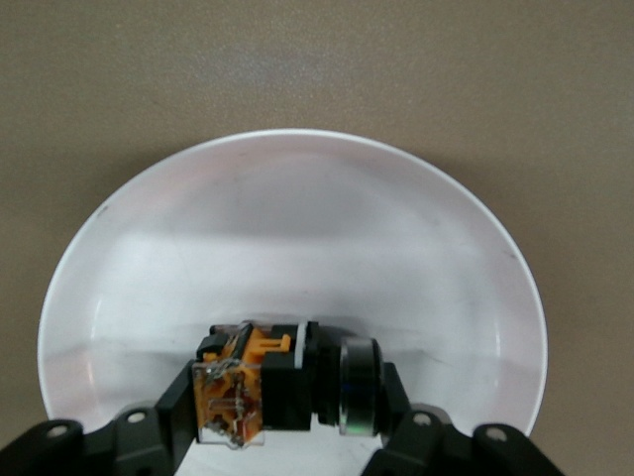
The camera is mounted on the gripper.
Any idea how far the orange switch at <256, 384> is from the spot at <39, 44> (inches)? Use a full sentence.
Measured in 3D, the distance from the orange switch at <256, 384> to the spot at <39, 44> is 5.3 inches.
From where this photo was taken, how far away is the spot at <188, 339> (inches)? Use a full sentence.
The depth of the spot at <188, 339> is 6.1 inches.
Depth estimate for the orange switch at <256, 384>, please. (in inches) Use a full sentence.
The depth of the orange switch at <256, 384> is 5.0 inches.
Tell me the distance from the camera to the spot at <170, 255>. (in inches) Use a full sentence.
The spot at <170, 255> sits 5.7 inches from the camera.
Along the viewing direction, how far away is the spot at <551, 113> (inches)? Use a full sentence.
By my estimate, the spot at <551, 113> is 5.4 inches from the camera.
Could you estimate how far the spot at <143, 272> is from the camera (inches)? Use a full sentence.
The camera is separated from the spot at <143, 272> by 5.7 inches.
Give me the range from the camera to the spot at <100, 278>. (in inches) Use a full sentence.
The camera sees the spot at <100, 278> at a depth of 5.5 inches.
